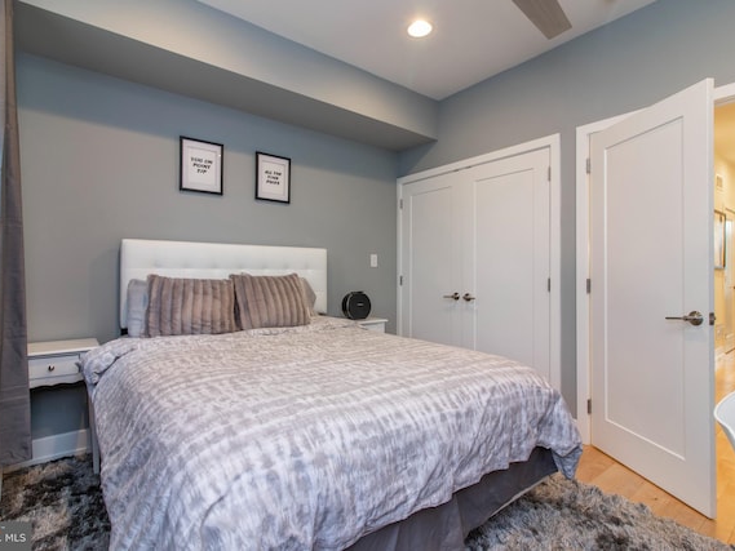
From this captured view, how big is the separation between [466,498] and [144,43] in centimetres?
272

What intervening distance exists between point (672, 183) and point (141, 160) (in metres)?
3.15

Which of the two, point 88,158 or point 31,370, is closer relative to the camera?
point 31,370

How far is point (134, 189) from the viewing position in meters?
2.56

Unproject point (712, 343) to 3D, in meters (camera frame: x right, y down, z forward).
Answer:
(1.61, 0.32, 1.88)

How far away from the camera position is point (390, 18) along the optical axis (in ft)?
8.12

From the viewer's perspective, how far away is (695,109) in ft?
6.32

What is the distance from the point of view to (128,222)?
254 centimetres

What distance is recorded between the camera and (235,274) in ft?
9.13

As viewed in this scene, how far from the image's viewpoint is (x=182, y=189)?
2.73 m

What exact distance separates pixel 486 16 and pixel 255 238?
7.21ft

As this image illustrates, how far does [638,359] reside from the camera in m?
2.27

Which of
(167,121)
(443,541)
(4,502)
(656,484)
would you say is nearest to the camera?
(443,541)

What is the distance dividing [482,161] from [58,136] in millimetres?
2995

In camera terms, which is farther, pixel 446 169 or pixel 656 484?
pixel 446 169

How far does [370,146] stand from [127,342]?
2.80 metres

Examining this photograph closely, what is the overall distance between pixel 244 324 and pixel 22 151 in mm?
1614

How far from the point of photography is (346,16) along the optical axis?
96.1 inches

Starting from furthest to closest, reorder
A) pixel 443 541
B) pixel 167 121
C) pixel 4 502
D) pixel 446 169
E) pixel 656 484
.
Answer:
pixel 446 169, pixel 167 121, pixel 656 484, pixel 4 502, pixel 443 541

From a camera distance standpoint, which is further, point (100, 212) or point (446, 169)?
point (446, 169)

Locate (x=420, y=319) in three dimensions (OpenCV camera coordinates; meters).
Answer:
(0.52, 0.43, 3.87)

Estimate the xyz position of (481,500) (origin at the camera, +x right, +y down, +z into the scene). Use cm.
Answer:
(44, 87, 152)

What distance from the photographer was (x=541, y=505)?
185 cm
